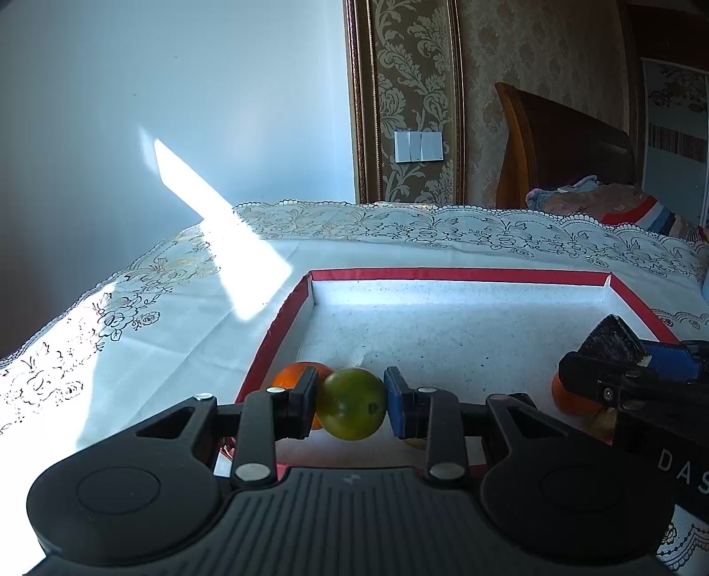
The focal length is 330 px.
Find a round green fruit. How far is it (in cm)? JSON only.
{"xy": [350, 403], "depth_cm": 12.9}
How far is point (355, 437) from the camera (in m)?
0.131
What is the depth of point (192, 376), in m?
0.227
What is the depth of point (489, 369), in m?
0.219
